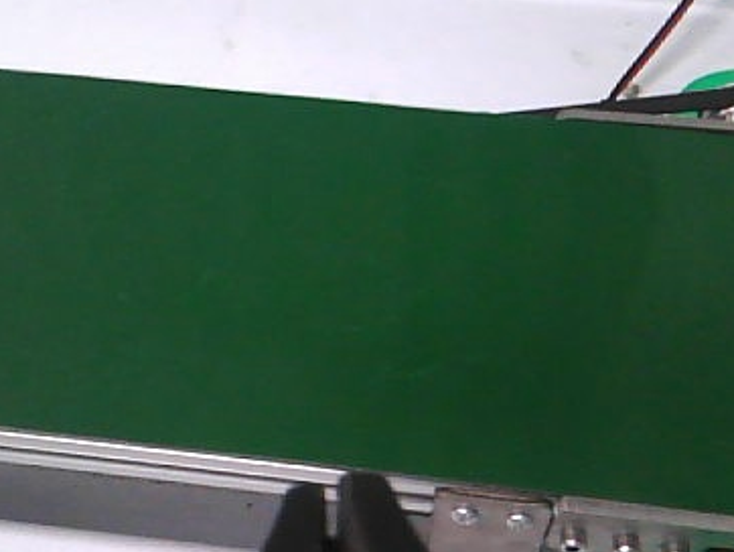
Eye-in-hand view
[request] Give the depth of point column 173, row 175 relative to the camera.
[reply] The distance from the camera to point column 173, row 175 is 353 mm.
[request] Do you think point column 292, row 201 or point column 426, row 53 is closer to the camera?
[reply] Out of point column 292, row 201 and point column 426, row 53, closest to the camera is point column 292, row 201.
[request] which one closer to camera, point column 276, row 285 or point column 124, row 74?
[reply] Comparing how far point column 276, row 285 and point column 124, row 74 are from the camera, the nearer is point column 276, row 285.
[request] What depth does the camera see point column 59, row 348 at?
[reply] In camera coordinates, point column 59, row 348 has a depth of 309 mm.
